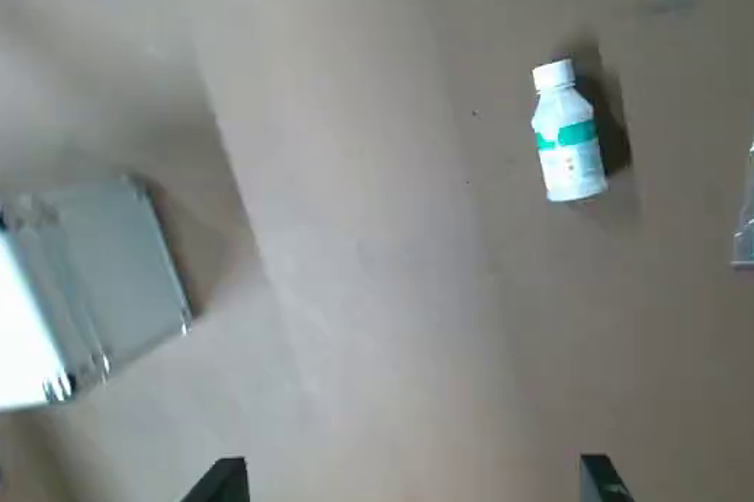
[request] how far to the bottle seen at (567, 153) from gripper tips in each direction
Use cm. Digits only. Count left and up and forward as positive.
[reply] (-9, +10, +27)
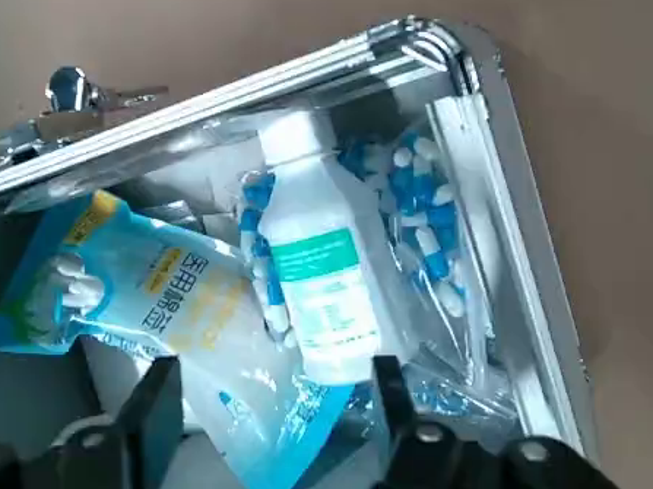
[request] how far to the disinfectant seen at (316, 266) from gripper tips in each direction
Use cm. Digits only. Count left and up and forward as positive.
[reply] (-1, +2, +5)
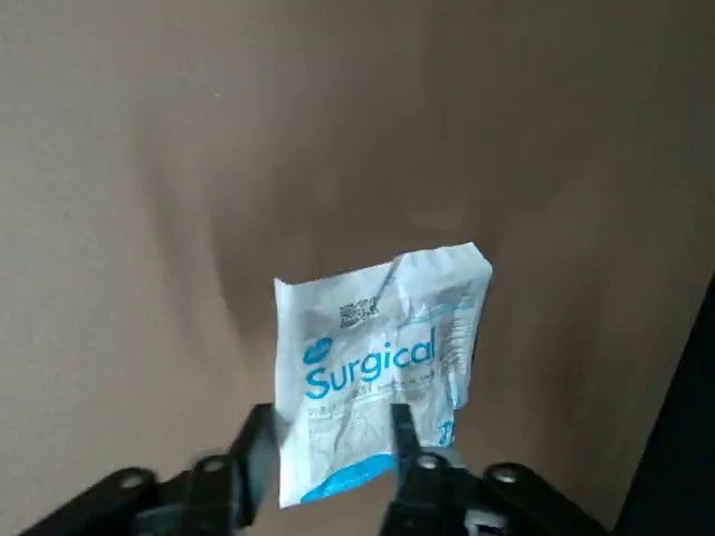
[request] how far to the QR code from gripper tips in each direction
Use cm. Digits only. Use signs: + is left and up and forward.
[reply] (-1, +4, -2)
